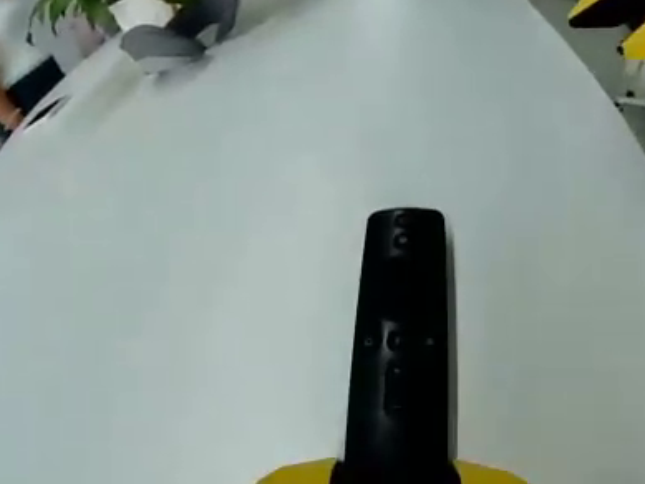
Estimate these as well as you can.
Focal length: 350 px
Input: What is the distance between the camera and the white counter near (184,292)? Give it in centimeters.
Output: It's roughly 18 centimeters from the lens.
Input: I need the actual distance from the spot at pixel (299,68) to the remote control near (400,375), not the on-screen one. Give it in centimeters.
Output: approx 29 centimeters
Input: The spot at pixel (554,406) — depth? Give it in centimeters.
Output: 11 centimeters.
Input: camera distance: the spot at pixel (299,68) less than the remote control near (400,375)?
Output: No
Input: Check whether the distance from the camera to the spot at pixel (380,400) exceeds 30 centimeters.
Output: No
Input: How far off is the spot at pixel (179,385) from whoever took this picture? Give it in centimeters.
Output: Estimated at 15 centimeters.
